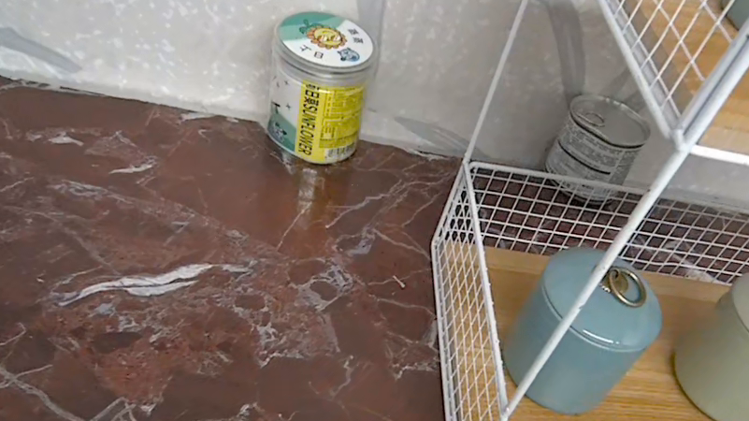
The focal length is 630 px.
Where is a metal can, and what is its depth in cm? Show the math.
Pixel: (321, 41)
Endpoints: (271, 84), (364, 91)
Span in the image = √((364 - 271)² + (91 - 84)²) = 93 px
Physical span ≈ 7.5 cm
Distance from the camera = focal length · physical span / span in the image = 630 · 7.5 / 93 = 50.8 cm
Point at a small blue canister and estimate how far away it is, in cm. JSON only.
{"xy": [613, 330], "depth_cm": 36.2}
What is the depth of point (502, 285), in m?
0.481
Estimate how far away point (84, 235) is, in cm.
44.0
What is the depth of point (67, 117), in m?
0.508
